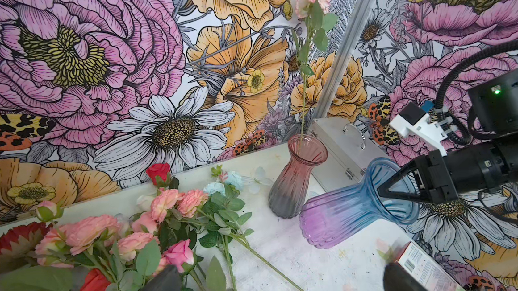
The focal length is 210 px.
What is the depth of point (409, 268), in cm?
53.4
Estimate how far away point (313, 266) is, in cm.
51.6
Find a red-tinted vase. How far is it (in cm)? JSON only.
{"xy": [285, 194], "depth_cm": 54.6}
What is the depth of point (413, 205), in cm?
33.9
